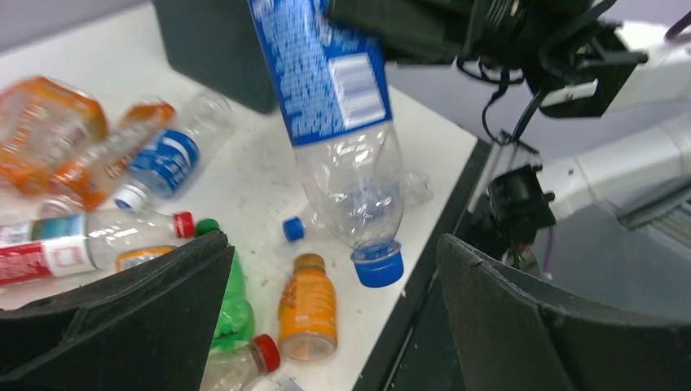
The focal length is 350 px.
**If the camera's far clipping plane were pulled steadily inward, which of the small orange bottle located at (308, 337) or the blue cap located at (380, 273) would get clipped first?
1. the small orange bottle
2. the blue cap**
1

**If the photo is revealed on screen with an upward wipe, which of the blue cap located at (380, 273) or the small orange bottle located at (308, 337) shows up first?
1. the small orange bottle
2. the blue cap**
1

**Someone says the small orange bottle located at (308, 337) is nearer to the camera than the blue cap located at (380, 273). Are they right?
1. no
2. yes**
1

